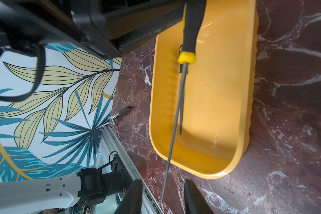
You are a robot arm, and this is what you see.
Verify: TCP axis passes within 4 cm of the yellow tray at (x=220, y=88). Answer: no
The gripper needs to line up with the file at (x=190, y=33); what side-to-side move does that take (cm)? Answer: right by 2.0 cm
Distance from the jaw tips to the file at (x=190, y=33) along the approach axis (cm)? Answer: about 4.8 cm
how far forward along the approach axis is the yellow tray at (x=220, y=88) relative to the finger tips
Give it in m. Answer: about 0.146 m
